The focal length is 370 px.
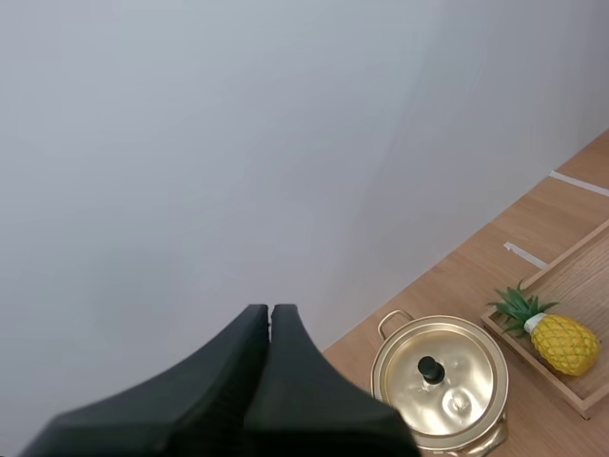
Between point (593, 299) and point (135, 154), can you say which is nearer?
point (135, 154)

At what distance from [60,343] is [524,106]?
0.724 meters

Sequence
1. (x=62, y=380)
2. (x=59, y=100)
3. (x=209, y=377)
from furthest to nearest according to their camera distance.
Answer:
(x=62, y=380) → (x=59, y=100) → (x=209, y=377)

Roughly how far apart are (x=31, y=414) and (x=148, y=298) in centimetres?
22.8

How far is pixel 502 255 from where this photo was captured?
1.896 feet

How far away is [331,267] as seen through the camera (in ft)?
1.864

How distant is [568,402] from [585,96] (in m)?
0.481

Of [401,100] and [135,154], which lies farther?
[401,100]

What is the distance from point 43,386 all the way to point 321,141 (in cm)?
47.3

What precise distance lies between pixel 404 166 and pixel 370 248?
137 millimetres

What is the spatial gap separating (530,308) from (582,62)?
400 mm

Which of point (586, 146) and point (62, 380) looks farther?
point (586, 146)

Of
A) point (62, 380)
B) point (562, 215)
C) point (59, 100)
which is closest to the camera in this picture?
point (59, 100)

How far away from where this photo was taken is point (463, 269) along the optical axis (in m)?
0.598

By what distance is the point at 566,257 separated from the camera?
0.509m

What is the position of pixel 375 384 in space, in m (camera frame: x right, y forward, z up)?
(0.082, 0.472, -0.200)

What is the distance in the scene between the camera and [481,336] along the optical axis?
0.444 m

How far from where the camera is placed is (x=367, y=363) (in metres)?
0.579

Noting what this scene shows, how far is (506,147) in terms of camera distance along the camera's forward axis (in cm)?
58.8

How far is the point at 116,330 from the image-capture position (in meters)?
0.474

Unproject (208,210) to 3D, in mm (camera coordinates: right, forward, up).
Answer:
(-122, 443, 20)

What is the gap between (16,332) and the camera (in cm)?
42.3

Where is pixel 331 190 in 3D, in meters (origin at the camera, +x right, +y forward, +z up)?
(0.027, 0.500, 0.049)
